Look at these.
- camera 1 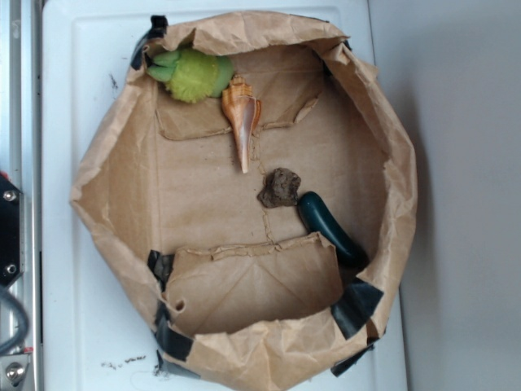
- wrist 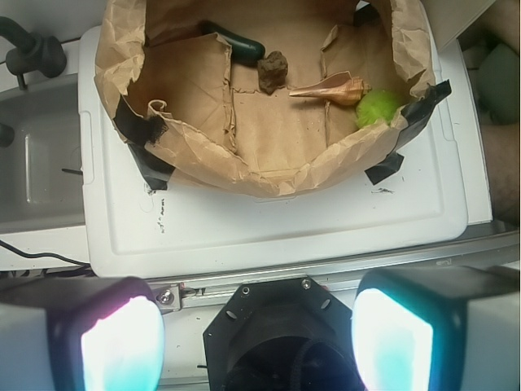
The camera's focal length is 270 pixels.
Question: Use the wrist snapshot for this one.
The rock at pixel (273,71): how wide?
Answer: About 30 millimeters across.

